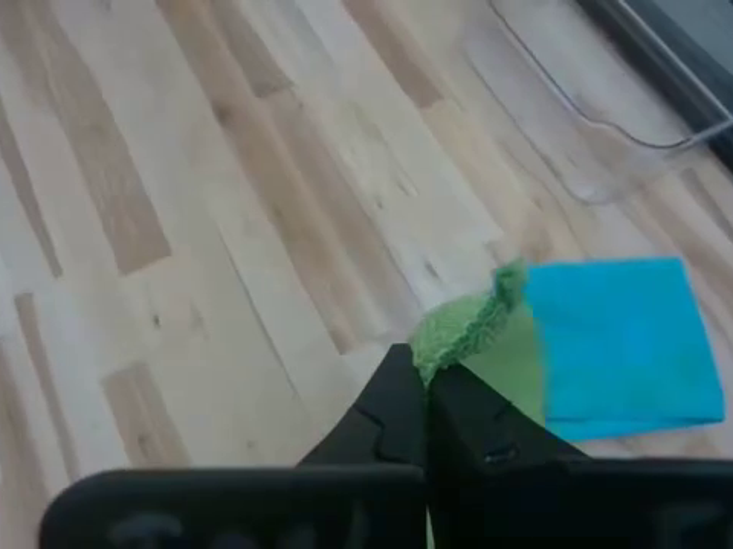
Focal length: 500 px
The 3D distance between the point at (248, 293) and the point at (339, 493) comes to 15.3 inches.
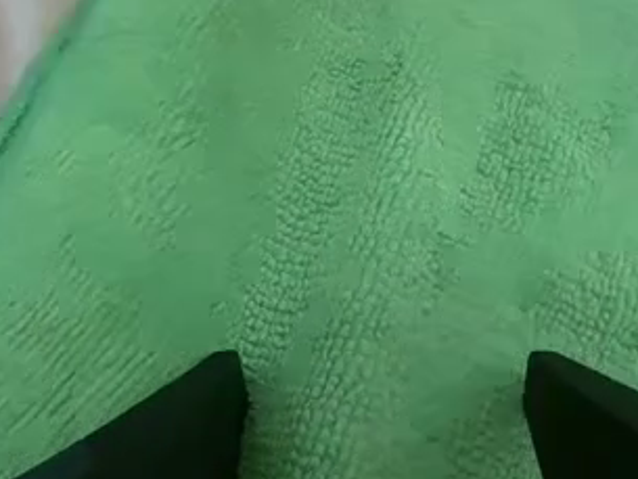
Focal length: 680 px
The 3D distance between the point at (561, 306) and the point at (544, 413) comes to 0.8 inches.
